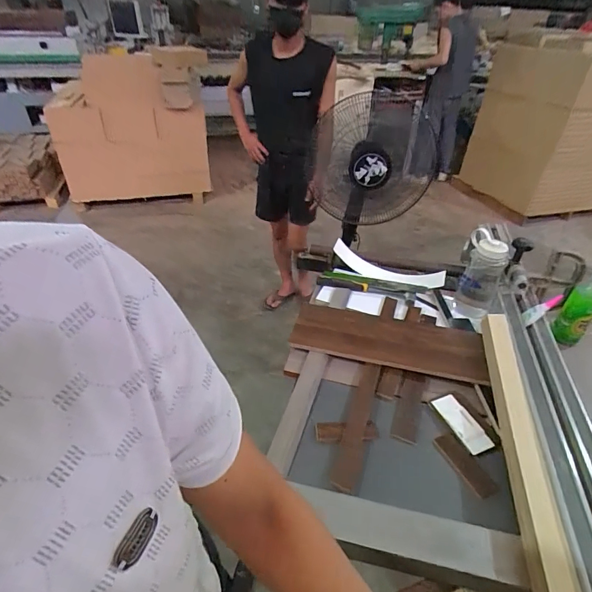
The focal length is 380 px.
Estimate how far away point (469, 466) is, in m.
0.674
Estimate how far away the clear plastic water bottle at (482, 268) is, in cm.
96.5
